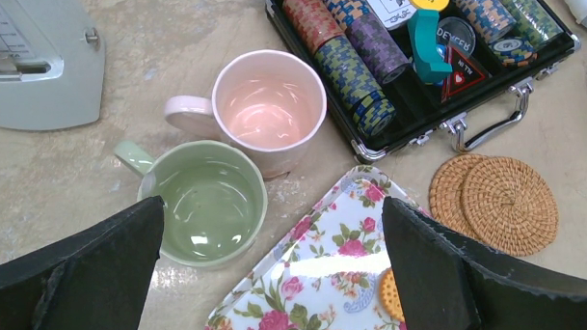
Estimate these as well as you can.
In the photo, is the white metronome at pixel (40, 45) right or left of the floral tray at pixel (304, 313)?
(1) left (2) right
(1)

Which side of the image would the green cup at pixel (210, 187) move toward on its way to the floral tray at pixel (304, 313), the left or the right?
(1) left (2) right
(2)

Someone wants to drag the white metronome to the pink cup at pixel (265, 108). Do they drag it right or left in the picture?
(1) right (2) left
(1)

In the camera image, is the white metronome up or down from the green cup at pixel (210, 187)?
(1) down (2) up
(2)

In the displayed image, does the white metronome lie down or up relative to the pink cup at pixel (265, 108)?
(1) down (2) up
(2)

